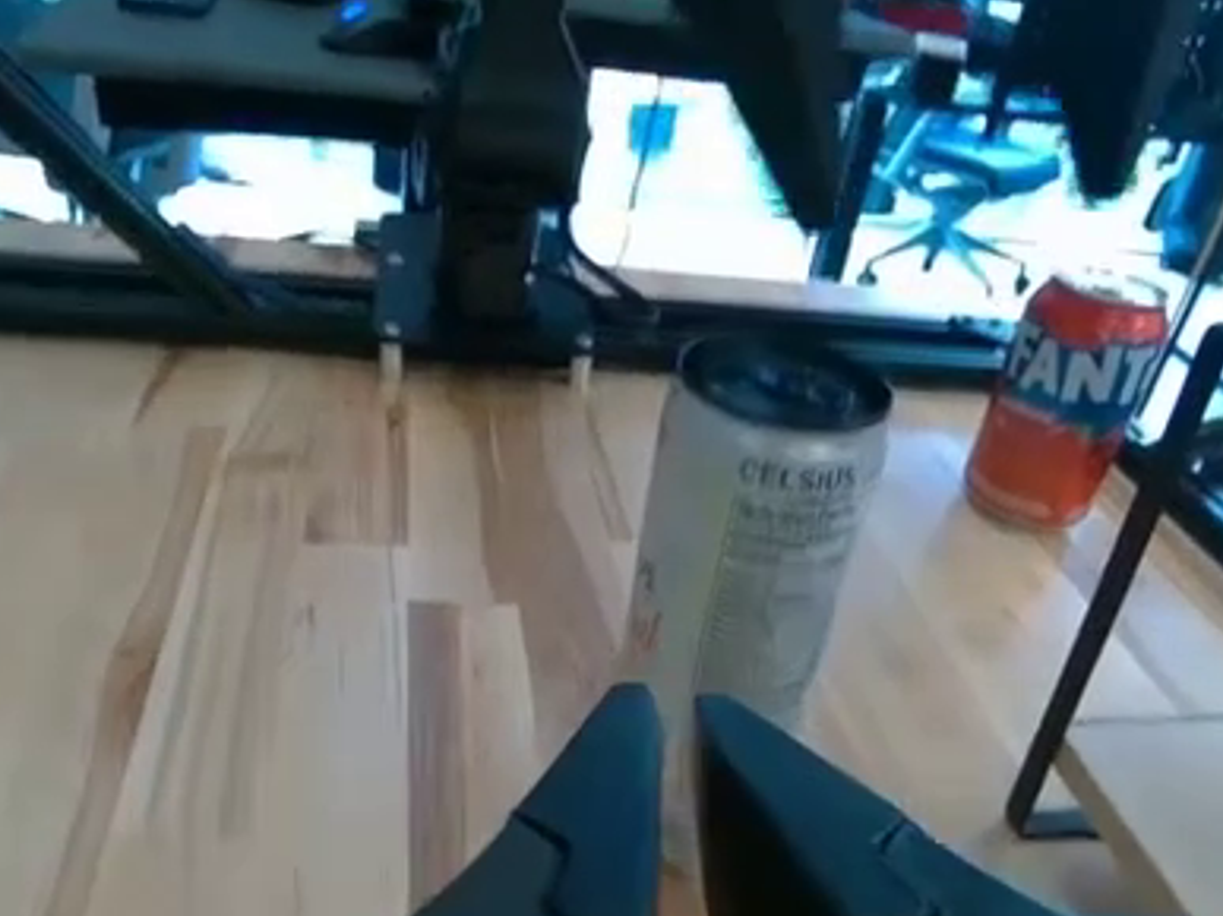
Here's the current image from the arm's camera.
To give the red can @ <1082, 361> more sideways clearance from the tall light-coloured can @ <766, 459>, which way should the red can @ <1082, 361> be slid in the image, left or right?
[a] left
[b] right

b

Suppose the lens is sharp at the distance of the tall light-coloured can @ <766, 459>. Is the red can @ <1082, 361> blurry from being in front of the focus or behind the focus?
[a] in front of the focus
[b] behind the focus

b

For someone standing opposite the camera and facing it, is the tall light-coloured can @ <766, 459> to their left or right of the red can @ <1082, 361>?
[a] left
[b] right

b

If the gripper always grabs whichever remaining object is closest to the camera, would it grab the red can @ <1082, 361> later than the tall light-coloured can @ <766, 459>?
[a] no
[b] yes

b

